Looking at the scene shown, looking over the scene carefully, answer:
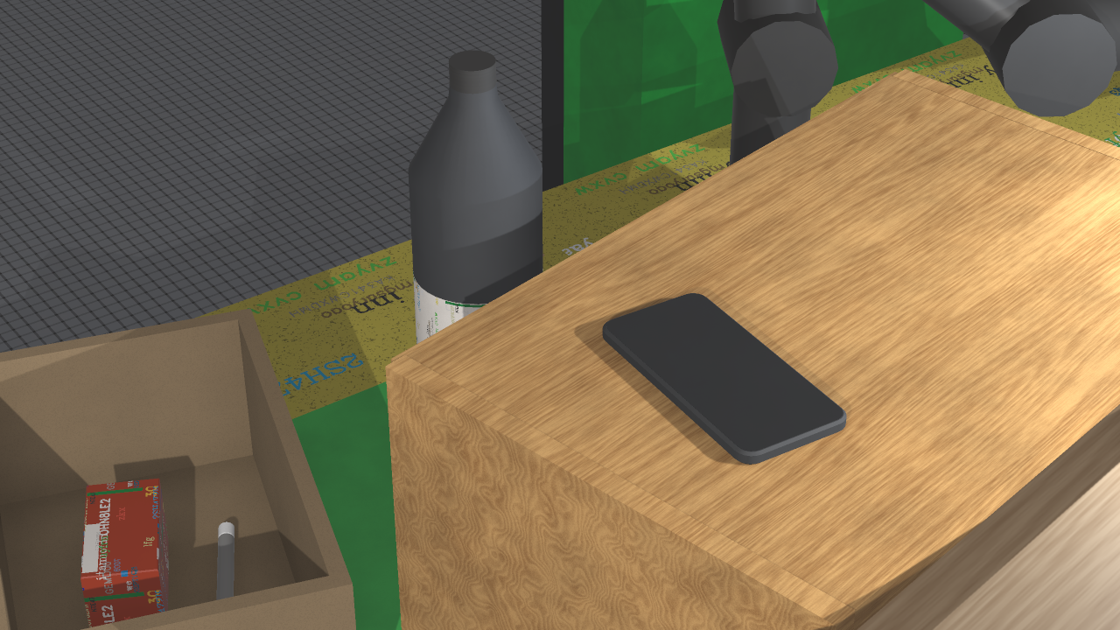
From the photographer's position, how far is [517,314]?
109.3cm

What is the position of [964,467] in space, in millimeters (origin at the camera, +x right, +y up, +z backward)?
(205, -77, -976)

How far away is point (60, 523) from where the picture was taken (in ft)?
4.333

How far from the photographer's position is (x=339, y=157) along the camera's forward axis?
11.640 feet

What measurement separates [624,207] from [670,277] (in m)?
0.563

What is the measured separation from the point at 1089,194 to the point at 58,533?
0.717m

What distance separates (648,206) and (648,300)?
0.587 meters

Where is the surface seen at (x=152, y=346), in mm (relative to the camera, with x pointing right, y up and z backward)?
(-277, -21, -1309)

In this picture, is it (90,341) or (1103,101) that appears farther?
(1103,101)

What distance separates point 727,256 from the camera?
1.145 m

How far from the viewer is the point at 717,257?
1144 millimetres

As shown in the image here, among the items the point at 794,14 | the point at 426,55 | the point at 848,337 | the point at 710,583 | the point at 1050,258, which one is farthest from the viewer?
the point at 426,55

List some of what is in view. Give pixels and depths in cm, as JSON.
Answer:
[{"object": "box", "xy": [124, 551], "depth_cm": 121.3}]

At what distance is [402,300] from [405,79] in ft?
7.571

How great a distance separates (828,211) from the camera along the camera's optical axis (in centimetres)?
118.9

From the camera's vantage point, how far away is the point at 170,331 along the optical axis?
1308mm

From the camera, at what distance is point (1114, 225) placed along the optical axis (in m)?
1.175

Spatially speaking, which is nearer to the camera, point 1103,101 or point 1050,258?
point 1050,258
